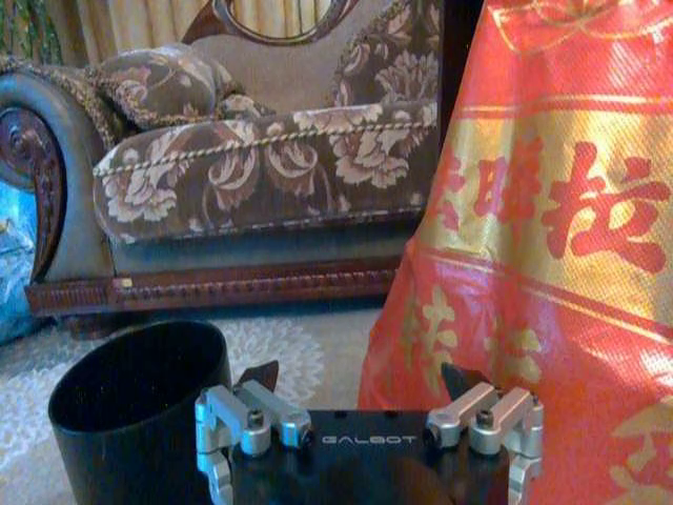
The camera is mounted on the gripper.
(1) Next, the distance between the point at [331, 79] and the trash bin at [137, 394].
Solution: about 138.9 cm
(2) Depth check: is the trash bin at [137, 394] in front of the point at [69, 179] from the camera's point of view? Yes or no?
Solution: yes
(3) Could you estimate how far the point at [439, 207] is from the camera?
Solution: about 21.1 cm
